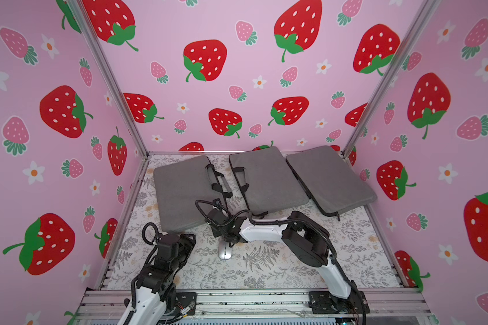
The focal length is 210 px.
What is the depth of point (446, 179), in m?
0.675
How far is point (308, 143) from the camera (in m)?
1.238
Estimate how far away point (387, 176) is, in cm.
93.7
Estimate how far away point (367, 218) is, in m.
0.979
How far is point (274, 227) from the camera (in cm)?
58.3
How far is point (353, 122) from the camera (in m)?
1.119
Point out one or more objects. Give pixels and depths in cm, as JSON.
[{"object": "aluminium base rail", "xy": [382, 308], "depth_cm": 73.9}]
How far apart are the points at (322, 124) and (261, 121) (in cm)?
33.2
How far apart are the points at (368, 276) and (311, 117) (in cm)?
75.7
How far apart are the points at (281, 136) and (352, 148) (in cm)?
42.1
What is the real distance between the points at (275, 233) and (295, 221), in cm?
6.1
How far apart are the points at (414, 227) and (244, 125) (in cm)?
85.2
